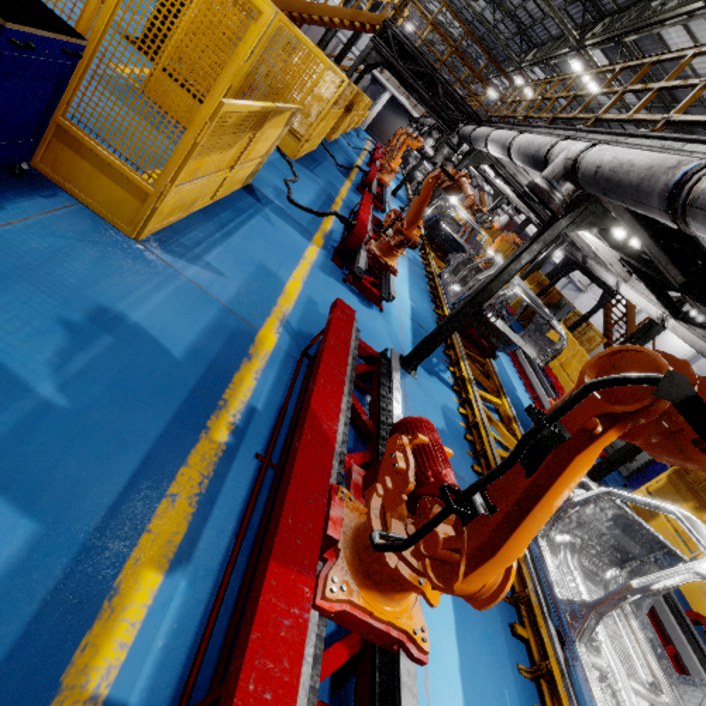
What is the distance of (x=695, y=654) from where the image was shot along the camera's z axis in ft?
19.3

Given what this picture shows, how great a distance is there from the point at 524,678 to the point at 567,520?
173 cm

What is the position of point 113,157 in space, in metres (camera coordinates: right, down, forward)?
(-2.02, -1.67, 3.98)

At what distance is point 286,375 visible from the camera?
4433mm

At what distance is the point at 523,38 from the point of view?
21.4 meters

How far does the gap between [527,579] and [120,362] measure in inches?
163

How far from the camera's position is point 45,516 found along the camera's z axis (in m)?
2.23

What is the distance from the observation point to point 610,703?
3.61 metres

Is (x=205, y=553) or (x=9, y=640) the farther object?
(x=205, y=553)

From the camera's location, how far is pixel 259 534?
2892mm

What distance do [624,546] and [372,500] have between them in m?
3.99

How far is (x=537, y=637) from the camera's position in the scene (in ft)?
13.2

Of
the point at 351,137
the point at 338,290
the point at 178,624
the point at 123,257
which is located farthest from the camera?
the point at 351,137

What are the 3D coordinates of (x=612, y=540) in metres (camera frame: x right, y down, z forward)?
(2.94, 2.12, 4.91)

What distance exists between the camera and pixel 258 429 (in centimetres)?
363

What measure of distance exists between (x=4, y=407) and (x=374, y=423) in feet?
9.75

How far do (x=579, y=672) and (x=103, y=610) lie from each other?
326cm

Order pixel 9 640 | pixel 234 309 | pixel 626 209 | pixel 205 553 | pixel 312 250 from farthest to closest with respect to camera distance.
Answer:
pixel 312 250, pixel 626 209, pixel 234 309, pixel 205 553, pixel 9 640

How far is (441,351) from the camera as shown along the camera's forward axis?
28.4 ft

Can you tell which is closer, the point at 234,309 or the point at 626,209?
the point at 234,309

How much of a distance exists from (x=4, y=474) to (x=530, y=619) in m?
4.31

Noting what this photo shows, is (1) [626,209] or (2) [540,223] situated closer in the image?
(1) [626,209]

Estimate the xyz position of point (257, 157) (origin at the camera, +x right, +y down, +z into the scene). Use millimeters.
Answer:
(-1415, -2944, 6878)
